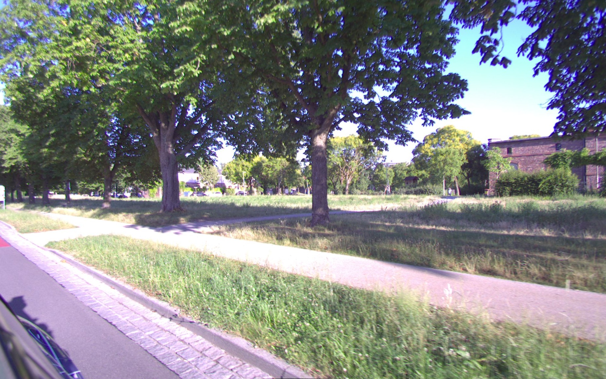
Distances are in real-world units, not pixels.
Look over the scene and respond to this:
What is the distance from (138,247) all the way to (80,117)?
54.4 feet

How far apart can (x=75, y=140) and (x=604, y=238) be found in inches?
1044

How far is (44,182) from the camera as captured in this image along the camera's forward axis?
33.2m

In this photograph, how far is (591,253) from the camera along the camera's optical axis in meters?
5.65

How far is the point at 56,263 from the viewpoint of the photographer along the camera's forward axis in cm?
755

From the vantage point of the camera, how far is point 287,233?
8.74 m

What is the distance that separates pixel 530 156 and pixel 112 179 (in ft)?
142

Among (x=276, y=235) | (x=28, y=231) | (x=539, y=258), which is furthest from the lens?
(x=28, y=231)

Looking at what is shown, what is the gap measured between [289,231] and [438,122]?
5500 mm

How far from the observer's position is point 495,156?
117 ft

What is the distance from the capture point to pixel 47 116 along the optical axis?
21.5 m

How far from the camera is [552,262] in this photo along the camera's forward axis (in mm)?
5238

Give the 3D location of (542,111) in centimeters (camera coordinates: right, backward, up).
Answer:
(574, -740, 175)

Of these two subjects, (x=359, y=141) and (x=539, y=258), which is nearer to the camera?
(x=539, y=258)

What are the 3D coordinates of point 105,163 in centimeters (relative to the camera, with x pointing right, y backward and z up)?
(-1283, -2093, 163)

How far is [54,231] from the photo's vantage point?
13173 mm

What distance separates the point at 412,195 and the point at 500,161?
394 inches

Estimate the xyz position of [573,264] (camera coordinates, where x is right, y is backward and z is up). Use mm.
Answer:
(4565, -5226, -1226)

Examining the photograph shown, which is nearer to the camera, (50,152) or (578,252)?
(578,252)

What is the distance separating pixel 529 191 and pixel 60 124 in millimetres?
35904

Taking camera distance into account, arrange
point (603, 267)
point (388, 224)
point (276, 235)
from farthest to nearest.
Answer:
1. point (388, 224)
2. point (276, 235)
3. point (603, 267)

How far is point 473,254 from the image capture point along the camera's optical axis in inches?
244
